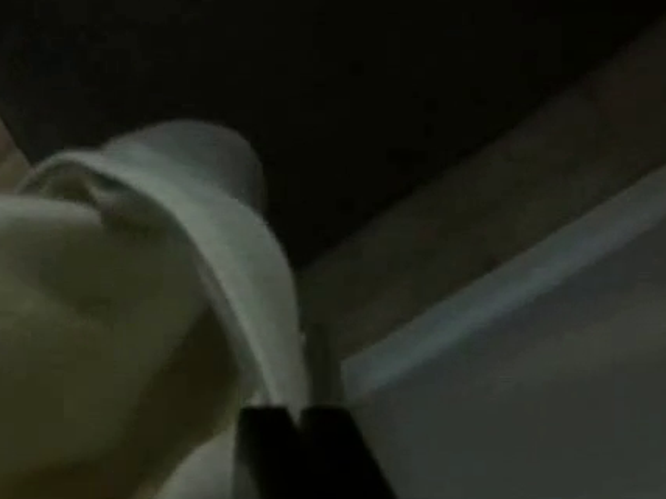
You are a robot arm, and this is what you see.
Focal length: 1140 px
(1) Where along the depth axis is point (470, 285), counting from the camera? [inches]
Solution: That's 42.9in.
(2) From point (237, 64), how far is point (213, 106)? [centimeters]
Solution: Straight line: 4.2cm.
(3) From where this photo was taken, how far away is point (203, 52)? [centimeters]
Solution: Close to 103.4cm.
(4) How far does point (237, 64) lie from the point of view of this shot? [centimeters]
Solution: Estimated at 103.9cm.
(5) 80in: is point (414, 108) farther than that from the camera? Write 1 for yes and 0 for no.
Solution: 0
